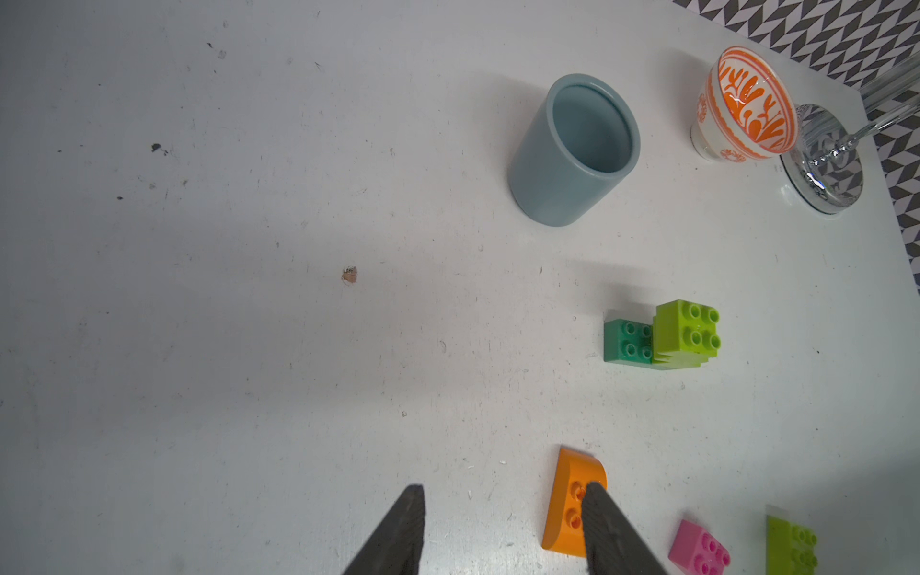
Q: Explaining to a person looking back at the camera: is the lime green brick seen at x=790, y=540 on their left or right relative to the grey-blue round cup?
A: Left
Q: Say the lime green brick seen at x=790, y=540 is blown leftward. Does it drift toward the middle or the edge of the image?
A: The middle
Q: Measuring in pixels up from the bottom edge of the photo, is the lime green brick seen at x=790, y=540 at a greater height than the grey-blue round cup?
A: No
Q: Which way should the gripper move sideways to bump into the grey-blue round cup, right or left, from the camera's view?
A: Right
